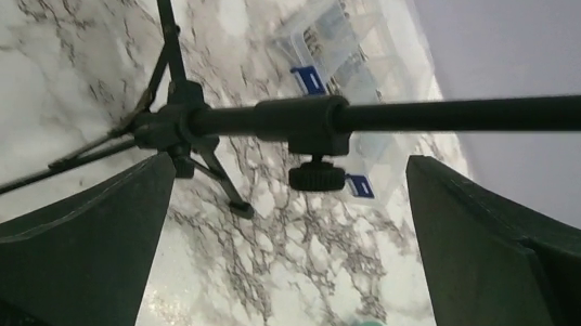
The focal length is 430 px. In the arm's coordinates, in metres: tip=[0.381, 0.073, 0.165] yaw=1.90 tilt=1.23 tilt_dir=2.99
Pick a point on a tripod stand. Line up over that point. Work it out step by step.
Tripod stand: pixel (315, 125)
Where the gripper would land: (97, 166)
Offset right in the picture ≈ 0.007 m
Offset up in the picture ≈ 0.015 m
Picture right, in the arm's axes = (cos(yaw), sin(yaw)) = (cos(1.90), sin(1.90)) = (-0.323, 0.946)
Picture up, in the arm's axes = (-sin(yaw), cos(yaw)) = (-0.946, -0.323)
Move = offset right × picture right + offset up × picture up = 0.007 × (-0.323, 0.946) + 0.015 × (-0.946, -0.323) = (-0.016, 0.002) m
Target = tip + move = (0.381, 0.073) + (-0.016, 0.002) = (0.365, 0.075) m
Length of the move = √((-0.016)² + 0.002²) = 0.016 m
Lined up before moving (within 0.02 m)? 0.016 < 0.02, so yes
